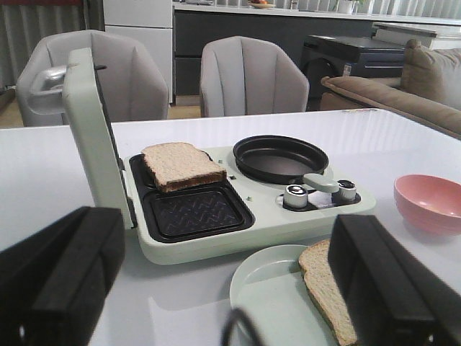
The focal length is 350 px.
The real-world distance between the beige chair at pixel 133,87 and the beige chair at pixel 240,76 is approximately 45 centimeters.
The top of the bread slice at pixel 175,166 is 8 centimeters above the work surface.
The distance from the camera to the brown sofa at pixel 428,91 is 190 centimeters.
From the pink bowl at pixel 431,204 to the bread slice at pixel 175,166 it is 44 centimeters.
